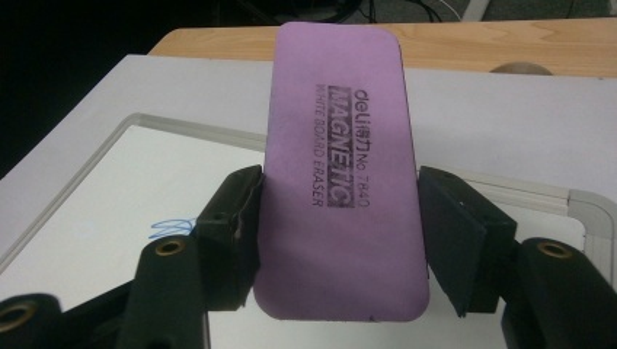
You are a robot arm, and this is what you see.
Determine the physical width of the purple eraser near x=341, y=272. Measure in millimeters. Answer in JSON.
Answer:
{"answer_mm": 45}
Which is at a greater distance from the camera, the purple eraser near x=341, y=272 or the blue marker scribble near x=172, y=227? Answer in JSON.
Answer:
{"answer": "blue marker scribble"}
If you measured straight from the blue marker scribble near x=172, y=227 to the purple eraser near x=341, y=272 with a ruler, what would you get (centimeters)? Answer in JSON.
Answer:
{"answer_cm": 21.1}
